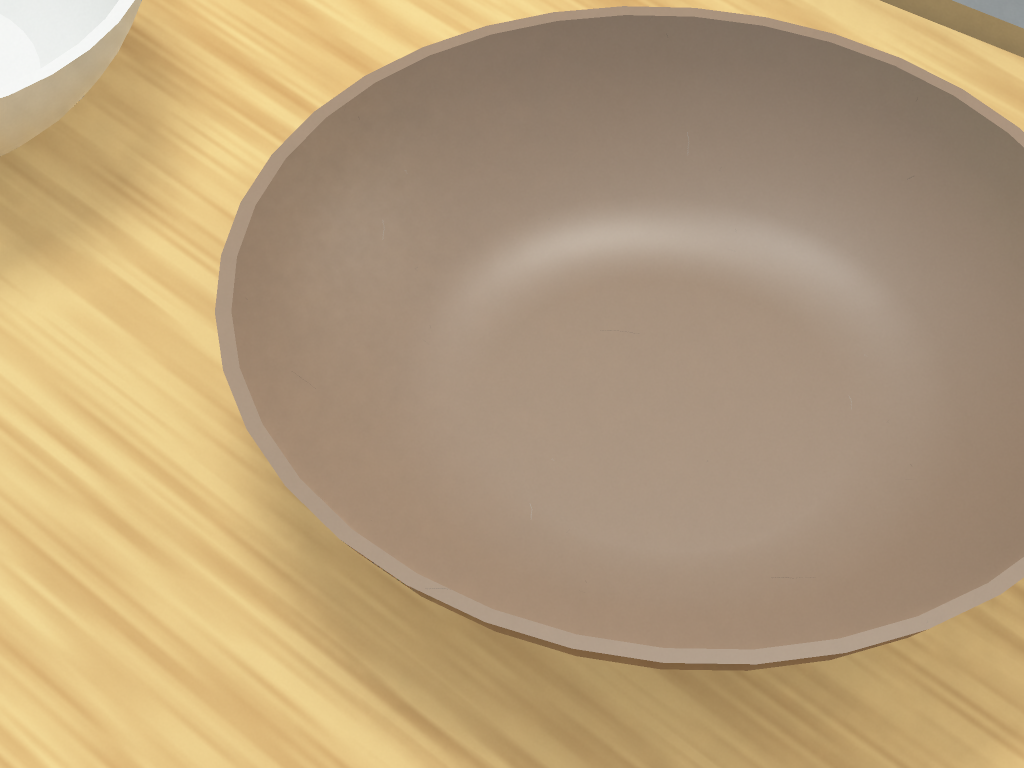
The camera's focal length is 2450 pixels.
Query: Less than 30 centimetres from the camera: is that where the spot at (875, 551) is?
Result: no
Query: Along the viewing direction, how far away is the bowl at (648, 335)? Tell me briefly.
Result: Around 48.9 centimetres.
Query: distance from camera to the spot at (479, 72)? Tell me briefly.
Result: Looks like 50.4 centimetres.
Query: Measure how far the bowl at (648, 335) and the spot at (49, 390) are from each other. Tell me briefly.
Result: My estimate is 11.9 centimetres.
